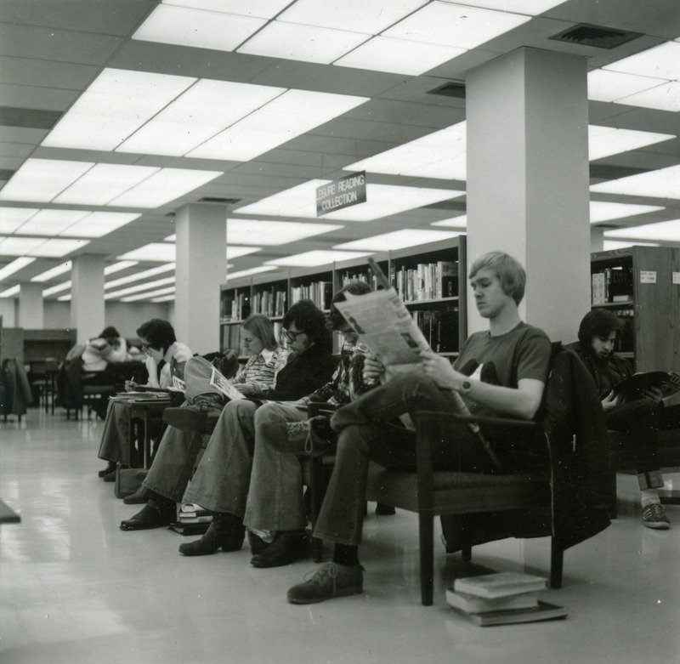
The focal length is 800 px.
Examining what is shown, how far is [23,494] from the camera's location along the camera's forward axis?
4.73 metres

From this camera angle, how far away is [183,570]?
2951mm

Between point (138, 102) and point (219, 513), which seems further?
point (138, 102)

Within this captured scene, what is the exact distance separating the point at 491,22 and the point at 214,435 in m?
2.80

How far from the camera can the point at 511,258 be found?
2754 mm

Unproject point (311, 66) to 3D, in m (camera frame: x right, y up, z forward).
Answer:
(-0.18, 1.70, 5.11)

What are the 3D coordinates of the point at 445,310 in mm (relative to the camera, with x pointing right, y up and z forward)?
(736, 148, 5547)

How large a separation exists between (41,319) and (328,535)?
58.7 ft

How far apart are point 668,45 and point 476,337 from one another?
9.59 feet

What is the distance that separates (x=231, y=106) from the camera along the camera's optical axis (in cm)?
591

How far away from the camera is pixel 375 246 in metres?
13.4

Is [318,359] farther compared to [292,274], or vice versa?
[292,274]

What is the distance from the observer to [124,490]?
4.63 metres

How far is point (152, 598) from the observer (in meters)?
2.60

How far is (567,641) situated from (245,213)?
8.69m

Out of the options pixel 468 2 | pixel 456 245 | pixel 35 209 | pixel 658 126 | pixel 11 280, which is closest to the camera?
pixel 468 2

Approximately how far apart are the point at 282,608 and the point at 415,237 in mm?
10487

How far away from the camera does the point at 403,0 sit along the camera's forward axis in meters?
4.15

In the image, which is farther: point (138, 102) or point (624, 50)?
point (138, 102)

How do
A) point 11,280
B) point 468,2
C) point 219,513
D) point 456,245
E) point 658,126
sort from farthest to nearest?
point 11,280 → point 658,126 → point 456,245 → point 468,2 → point 219,513

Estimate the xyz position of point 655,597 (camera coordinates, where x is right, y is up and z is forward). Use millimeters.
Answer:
(1023, -860, 2584)

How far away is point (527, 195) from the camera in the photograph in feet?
15.6

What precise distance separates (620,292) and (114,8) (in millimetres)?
3649
